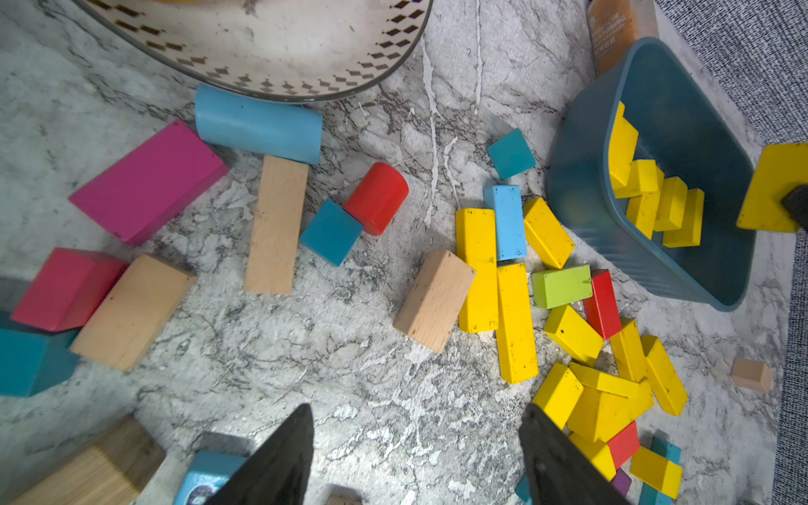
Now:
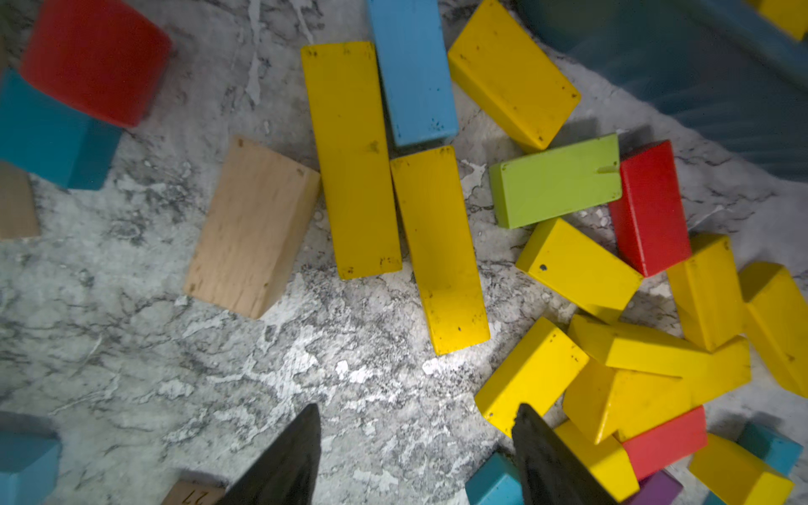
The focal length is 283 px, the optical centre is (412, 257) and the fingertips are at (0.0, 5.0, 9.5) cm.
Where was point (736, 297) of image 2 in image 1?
[641, 353]
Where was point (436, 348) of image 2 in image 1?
[512, 380]
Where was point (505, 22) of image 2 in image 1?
[546, 208]
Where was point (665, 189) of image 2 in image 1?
[609, 294]
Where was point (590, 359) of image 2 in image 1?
[585, 387]
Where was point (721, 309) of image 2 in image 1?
[636, 360]
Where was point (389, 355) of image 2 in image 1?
[477, 387]
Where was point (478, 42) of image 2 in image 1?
[536, 216]
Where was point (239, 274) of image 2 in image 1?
[437, 325]
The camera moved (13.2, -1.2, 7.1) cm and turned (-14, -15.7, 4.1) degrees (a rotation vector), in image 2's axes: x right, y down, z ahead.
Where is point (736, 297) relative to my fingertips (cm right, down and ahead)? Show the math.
In image 1: (641, 353)
Lens distortion: small
Without the rotation = (641, 353) rotated by (14, 15.7, -4.1) degrees = (797, 275)
Shift in x = 797 - 736 = 61 px
Pixels from centre = 797 - 412 = 385 px
Depth = (focal length · move right - pixels from centre · move ahead) / shift = (283 · 13.2 - 385 · 7.1) / 61 = (3735.6 - 2733.5) / 61 = 1002.1 / 61 = 16.4 cm
Right of the camera ≈ 18.9 cm
Down from the camera ≈ 2.2 cm
From the fingertips = (right, down, depth) - fingertips = (18.9, 2.2, 16.4) - (0.0, 5.0, 9.5) = (18.9, -2.8, 6.9) cm
Between the fingers? no
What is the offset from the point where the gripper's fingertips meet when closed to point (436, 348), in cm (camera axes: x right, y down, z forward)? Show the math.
In image 1: (512, 380)
Lens distortion: small
Without the rotation = (512, 380) rotated by (14, 15.7, -4.1) degrees = (607, 305)
Shift in x = 607 - 436 = 171 px
Pixels from centre = 607 - 412 = 195 px
Depth = (focal length · move right - pixels from centre · move ahead) / shift = (283 · 13.2 - 195 · 7.1) / 171 = (3735.6 - 1384.5) / 171 = 2351.1 / 171 = 13.7 cm
Right of the camera ≈ 1.1 cm
Down from the camera ≈ 4.2 cm
From the fingertips = (right, down, depth) - fingertips = (1.1, 4.2, 13.7) - (0.0, 5.0, 9.5) = (1.1, -0.8, 4.2) cm
Between the fingers? no
